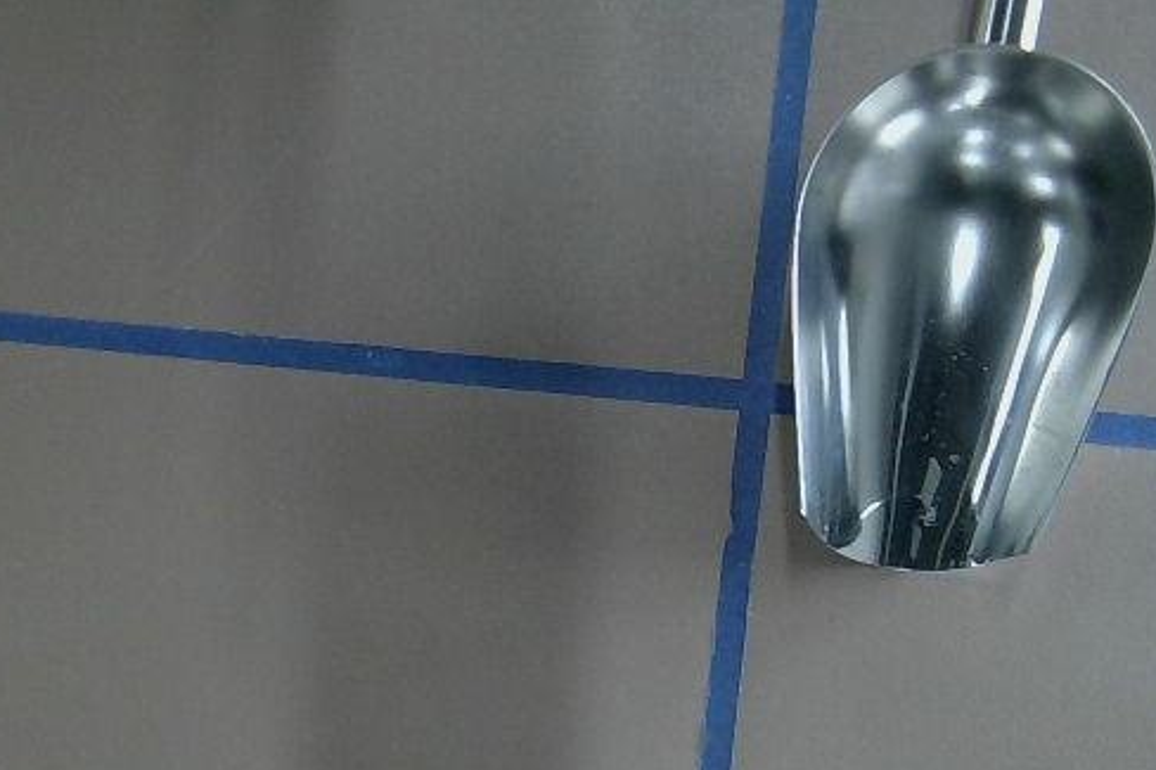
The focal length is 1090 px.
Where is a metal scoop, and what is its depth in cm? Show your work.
Position in the image: (974, 292)
Edge pixels: (792, 245), (1143, 284)
Size in the image = √((1143 - 792)² + (284 - 245)²) = 353 px
Physical size ≈ 9.7 cm
Depth = focal length · physical size / size in the image = 1090 · 9.7 / 353 = 30.0 cm
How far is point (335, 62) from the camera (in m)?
0.362
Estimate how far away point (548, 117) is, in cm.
35.6
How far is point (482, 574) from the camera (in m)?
0.359
